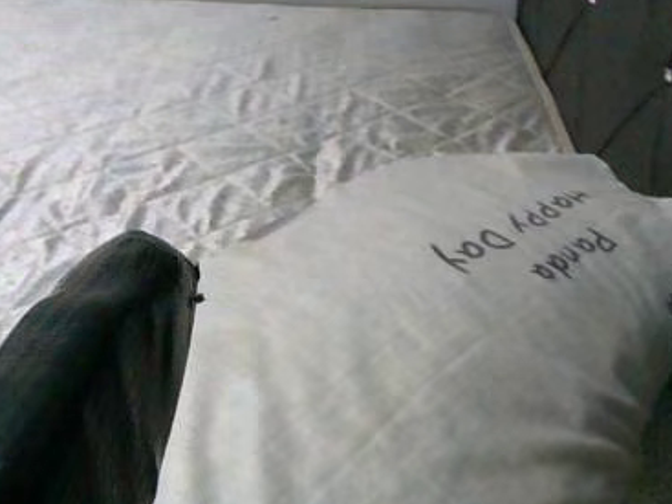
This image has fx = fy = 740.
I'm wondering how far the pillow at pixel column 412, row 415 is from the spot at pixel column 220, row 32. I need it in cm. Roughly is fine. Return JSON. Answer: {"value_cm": 97}
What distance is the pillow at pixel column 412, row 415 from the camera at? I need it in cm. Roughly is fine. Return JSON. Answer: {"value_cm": 36}
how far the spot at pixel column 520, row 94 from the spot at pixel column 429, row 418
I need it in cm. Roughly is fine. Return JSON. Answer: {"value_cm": 76}
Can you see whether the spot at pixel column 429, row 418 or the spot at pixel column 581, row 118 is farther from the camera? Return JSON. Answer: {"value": "spot at pixel column 581, row 118"}
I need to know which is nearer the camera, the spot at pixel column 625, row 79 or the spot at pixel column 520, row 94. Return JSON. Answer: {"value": "spot at pixel column 625, row 79"}
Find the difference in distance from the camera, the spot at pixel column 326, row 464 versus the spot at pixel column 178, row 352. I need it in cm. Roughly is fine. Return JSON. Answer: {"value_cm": 24}
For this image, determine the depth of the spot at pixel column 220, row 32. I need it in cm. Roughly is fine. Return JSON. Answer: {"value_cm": 120}
